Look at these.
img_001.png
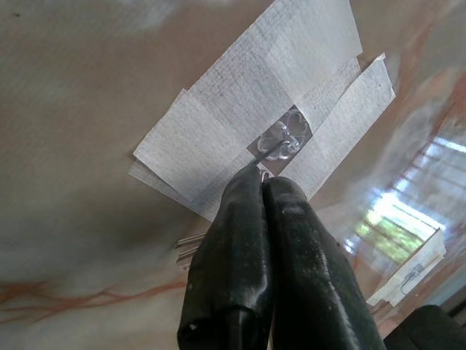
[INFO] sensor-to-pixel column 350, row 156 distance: 14.8 centimetres.
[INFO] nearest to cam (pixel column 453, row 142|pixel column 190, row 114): Pixel column 190, row 114.
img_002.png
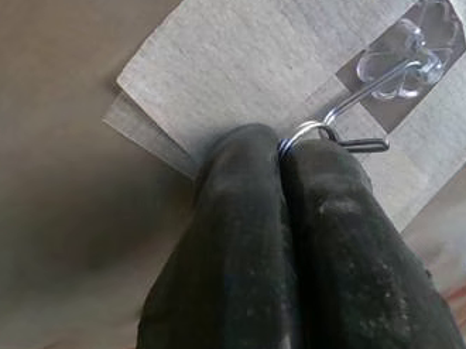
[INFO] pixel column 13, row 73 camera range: 8.0 centimetres.
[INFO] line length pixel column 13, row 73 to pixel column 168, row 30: 2.4 centimetres.
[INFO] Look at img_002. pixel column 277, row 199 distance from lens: 8.6 centimetres.
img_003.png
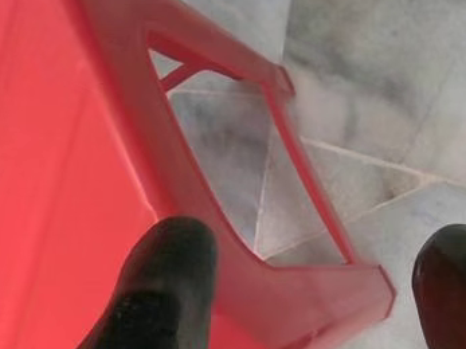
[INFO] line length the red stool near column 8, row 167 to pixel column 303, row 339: 16.8 centimetres.
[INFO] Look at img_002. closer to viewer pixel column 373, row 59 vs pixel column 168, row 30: Pixel column 168, row 30.
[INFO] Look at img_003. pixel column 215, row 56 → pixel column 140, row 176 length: 22.7 centimetres.
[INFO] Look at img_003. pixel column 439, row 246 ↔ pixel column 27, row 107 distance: 19.9 centimetres.
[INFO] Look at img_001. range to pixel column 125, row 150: 9.1 centimetres.
